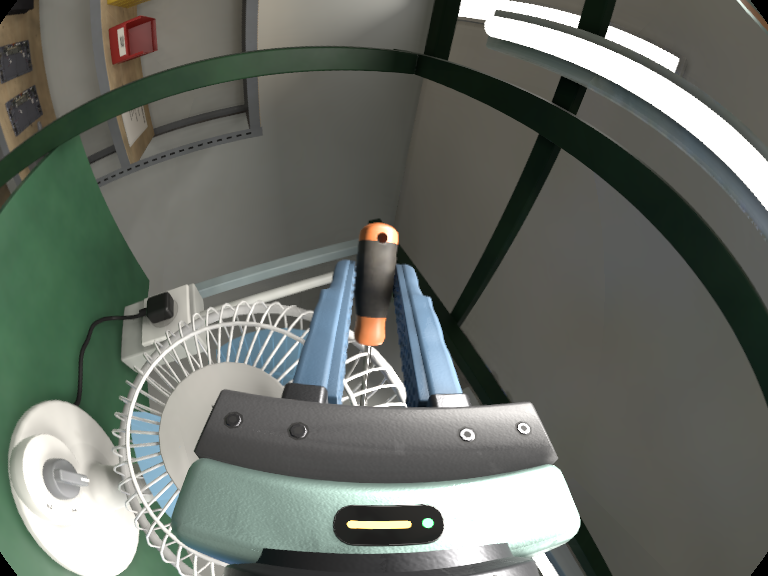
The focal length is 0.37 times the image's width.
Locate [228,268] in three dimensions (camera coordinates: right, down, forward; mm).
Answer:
(-1121, -141, 1811)

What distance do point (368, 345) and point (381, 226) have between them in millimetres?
68

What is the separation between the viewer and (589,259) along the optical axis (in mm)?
903

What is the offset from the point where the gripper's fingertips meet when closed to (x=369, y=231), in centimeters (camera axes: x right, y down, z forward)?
(-0.2, -2.4, -1.4)

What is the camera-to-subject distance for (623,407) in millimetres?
831

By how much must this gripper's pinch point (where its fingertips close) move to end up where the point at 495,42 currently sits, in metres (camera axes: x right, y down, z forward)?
(0.120, -0.244, 0.025)

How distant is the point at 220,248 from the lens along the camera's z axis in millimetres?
1655

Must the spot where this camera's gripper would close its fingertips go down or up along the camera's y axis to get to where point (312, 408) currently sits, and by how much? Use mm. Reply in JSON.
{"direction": "down", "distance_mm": 35}

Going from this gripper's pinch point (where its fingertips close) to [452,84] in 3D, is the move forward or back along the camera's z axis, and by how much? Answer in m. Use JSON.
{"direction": "forward", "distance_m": 0.112}

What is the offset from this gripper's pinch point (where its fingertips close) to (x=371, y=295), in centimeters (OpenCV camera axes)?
(-0.1, 1.2, -1.3)

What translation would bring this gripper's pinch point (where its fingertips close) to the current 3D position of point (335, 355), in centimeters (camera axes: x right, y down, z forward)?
(-1.0, 3.0, -7.7)

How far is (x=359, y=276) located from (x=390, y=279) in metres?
0.018

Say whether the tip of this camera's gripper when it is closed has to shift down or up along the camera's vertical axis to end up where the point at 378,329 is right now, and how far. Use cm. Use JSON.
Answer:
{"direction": "down", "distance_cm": 3.1}

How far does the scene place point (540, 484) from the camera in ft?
0.137

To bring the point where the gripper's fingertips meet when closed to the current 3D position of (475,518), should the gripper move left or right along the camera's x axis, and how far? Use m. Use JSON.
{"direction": "right", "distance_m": 0.022}

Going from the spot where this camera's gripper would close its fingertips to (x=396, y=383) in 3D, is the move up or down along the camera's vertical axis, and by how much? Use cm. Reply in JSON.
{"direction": "down", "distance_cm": 7.0}

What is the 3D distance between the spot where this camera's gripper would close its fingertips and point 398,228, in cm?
214.3

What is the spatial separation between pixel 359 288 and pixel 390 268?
0.021 metres

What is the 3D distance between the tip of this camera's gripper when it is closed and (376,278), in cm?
1.3

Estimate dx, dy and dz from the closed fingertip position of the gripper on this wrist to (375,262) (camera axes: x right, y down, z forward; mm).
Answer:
(1, -6, -14)
